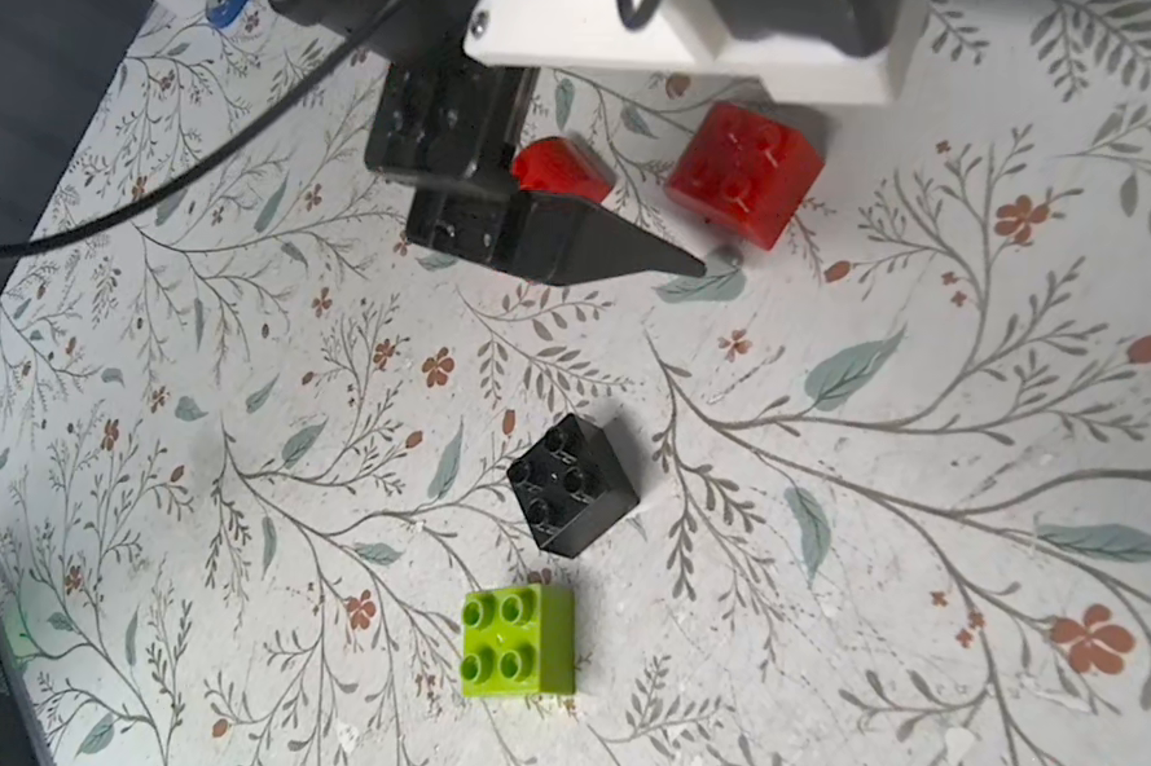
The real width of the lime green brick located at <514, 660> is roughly 0.036 m.
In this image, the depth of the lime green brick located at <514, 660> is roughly 0.275 m.
